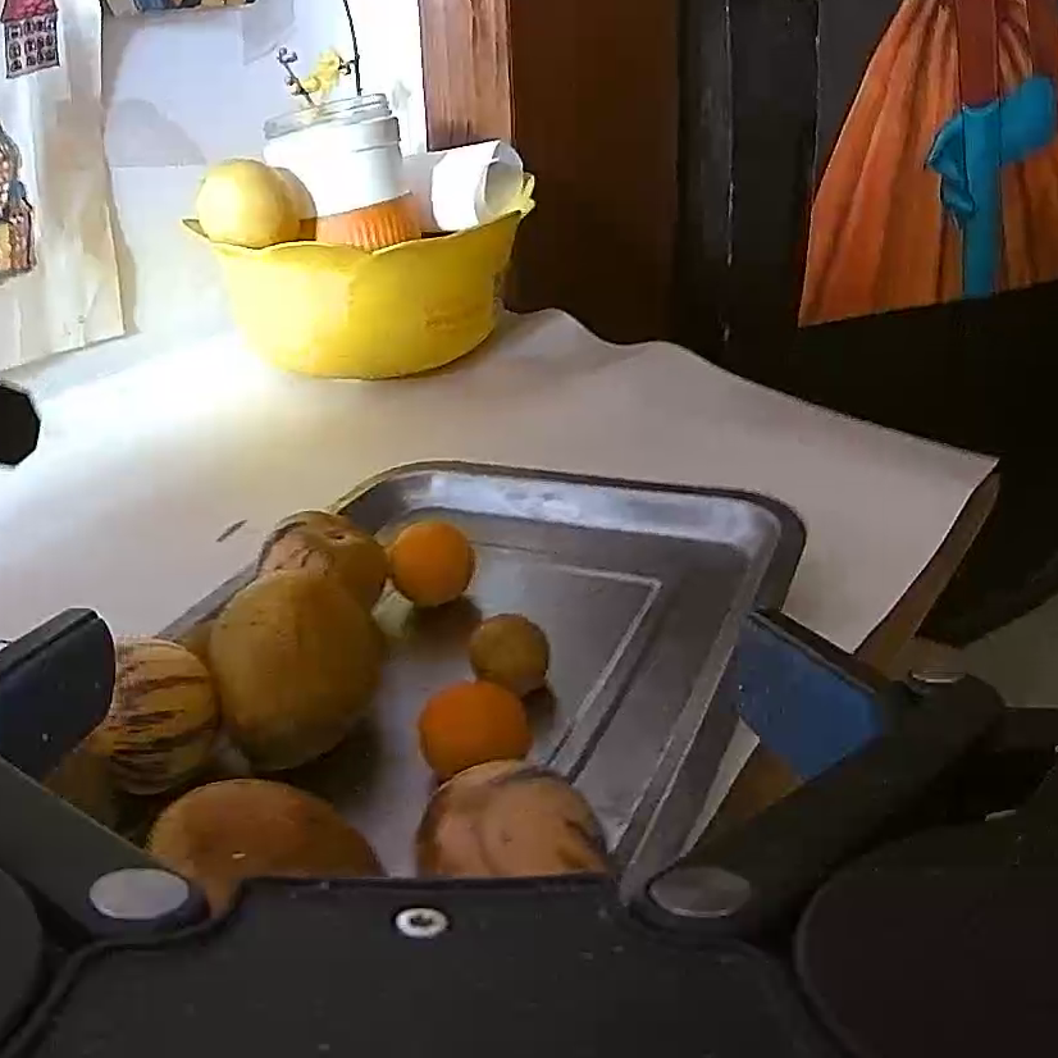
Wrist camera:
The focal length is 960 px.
Which of the striped melon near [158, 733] or the round yellow fruit near [244, 200] could a straight wire from the camera reach only using the longer length?
the round yellow fruit
If you cut the picture in two and binned the half with the striped melon, which half, right or left, did you bin?
left
Does the striped melon fall inside the left half of the frame?
yes
Where would you grab the yellow bowl near [322, 310], its right or left side, to pull it in toward the middle of the image?
right
